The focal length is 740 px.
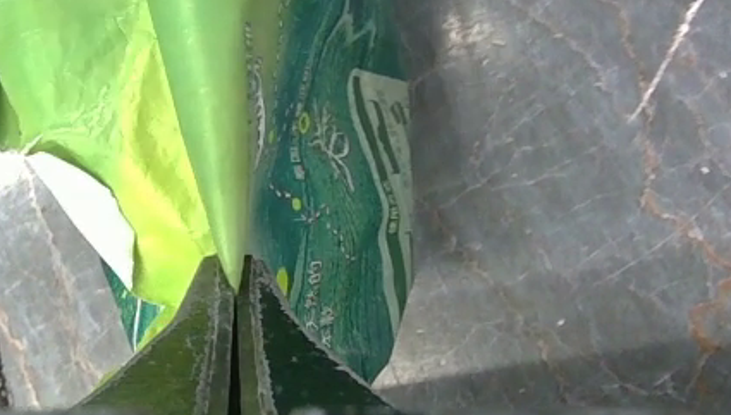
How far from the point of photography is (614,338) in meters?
0.28

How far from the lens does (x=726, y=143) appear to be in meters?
0.27

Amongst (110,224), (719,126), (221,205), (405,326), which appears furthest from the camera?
(405,326)

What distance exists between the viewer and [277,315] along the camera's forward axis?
110 millimetres

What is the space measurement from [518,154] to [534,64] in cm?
3.3

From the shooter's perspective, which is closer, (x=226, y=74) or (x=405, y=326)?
(x=226, y=74)

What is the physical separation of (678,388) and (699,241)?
2.02 inches

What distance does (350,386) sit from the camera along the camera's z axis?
0.09 metres

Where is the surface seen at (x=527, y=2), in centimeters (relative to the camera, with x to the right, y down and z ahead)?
(5.8, -7.6, 28.3)

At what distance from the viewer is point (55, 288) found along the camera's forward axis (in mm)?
330

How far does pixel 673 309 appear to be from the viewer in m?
0.28

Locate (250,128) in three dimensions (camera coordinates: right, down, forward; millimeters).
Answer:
(-20, -14, 128)

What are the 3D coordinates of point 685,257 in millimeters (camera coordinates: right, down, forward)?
(108, 17, 276)

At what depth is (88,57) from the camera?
0.14 meters

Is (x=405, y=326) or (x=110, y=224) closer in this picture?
(x=110, y=224)

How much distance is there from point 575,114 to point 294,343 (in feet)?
0.68

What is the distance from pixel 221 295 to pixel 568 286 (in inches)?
7.55

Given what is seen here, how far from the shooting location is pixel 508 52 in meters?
0.28

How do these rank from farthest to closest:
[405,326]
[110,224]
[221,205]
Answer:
[405,326]
[110,224]
[221,205]

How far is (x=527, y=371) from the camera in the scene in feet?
0.95

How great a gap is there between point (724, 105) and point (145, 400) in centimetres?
24.7

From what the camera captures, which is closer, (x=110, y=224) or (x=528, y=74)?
(x=110, y=224)

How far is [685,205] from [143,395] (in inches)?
9.35
